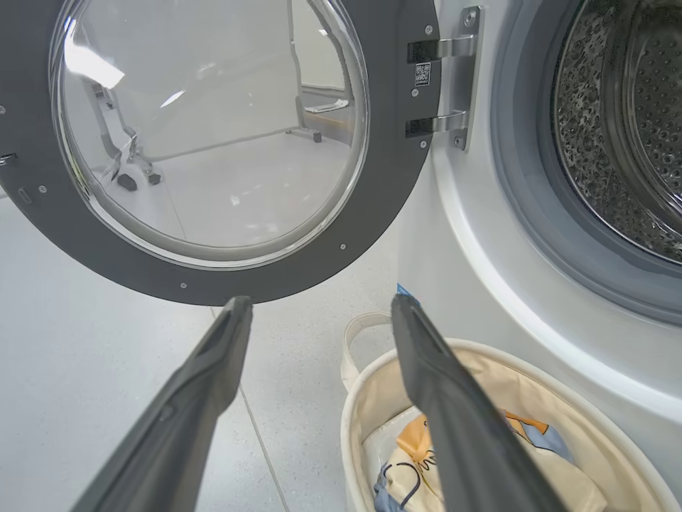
1. Could you estimate how far the spot at pixel (558, 173) is from the camera?
Roughly 16.0 inches
2. Which of the two, the spot at pixel (48, 416) or the spot at pixel (485, 47), is further from the camera?
The spot at pixel (48, 416)
3. Where along the depth axis is the spot at pixel (315, 395), counting from the camera?
Roughly 24.8 inches
4. How do the spot at pixel (97, 333) and the spot at pixel (403, 463) compare, which is closer to the camera?
The spot at pixel (403, 463)
5. How far off is the spot at pixel (417, 217) from whoever took this picture?
Roughly 20.8 inches
6. Please determine how far apart the spot at pixel (315, 395) and the spot at pixel (558, 173) are.
Roughly 19.9 inches
7. Straight-line distance, the spot at pixel (97, 333) to the spot at pixel (48, 416)?
Roughly 9.0 inches
